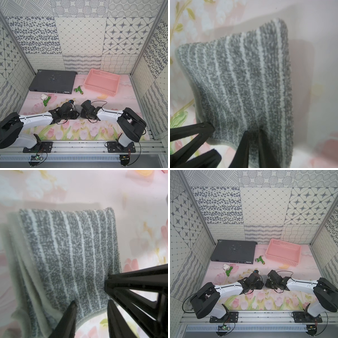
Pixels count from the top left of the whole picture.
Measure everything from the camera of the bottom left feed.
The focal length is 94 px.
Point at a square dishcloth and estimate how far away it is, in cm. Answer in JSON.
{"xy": [70, 257], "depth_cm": 10.1}
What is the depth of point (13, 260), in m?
0.096
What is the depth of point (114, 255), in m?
0.143
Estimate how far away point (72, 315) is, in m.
0.075
